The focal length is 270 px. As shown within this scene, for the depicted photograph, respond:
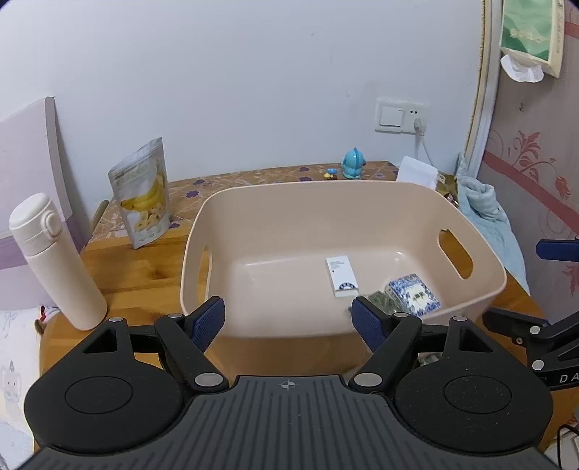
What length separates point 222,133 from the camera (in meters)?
0.565

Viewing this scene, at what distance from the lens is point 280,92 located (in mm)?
539

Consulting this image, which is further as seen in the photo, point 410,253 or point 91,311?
point 410,253

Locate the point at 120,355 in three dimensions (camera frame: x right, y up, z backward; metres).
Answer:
(-0.050, -0.035, -0.063)

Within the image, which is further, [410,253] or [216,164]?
[216,164]

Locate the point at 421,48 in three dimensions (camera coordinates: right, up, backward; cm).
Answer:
(35.2, 49.8, -51.9)

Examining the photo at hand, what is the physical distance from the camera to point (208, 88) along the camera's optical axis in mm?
494

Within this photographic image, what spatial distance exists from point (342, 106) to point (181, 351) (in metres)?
0.646

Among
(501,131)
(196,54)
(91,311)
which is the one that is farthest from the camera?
(501,131)

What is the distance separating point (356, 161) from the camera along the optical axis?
1.878 feet

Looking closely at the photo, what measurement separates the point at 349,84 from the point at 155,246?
1.794 feet

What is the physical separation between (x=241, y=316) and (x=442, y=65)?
80.0cm

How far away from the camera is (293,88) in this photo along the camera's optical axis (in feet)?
1.767

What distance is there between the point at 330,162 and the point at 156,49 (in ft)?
1.655

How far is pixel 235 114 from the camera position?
54.6cm

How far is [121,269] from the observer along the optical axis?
367mm

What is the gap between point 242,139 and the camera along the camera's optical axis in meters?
0.586

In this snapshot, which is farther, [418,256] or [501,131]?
[501,131]

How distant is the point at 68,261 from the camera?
0.225 metres

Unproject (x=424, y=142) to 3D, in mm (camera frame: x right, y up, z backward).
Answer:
(407, 282, -703)

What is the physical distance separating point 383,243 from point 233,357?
0.925ft

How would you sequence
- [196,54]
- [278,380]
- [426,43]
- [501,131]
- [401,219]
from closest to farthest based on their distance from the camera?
[278,380] < [401,219] < [196,54] < [426,43] < [501,131]

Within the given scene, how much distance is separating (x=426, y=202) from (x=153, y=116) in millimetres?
554
